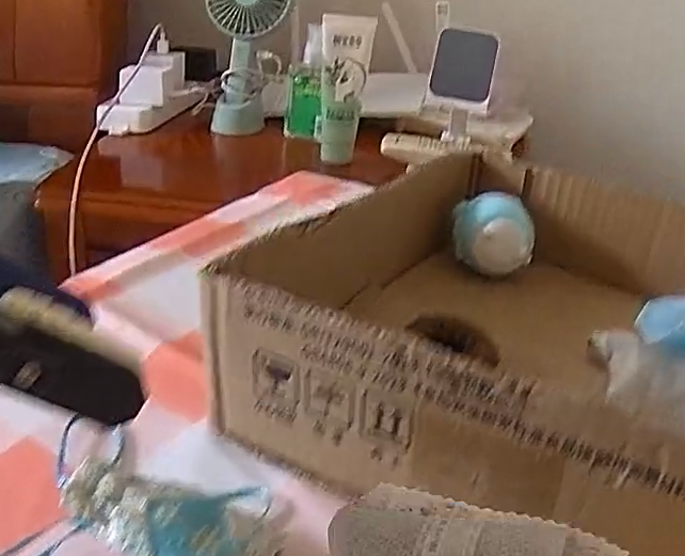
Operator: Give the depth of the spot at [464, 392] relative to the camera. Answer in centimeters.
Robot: About 25.9 centimetres
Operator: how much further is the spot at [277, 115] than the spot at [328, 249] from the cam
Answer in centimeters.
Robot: About 56.9 centimetres
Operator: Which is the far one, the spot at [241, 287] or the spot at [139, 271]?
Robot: The spot at [139, 271]
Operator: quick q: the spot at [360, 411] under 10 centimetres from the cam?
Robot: No
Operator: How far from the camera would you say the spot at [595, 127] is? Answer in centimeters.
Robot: About 103.5 centimetres
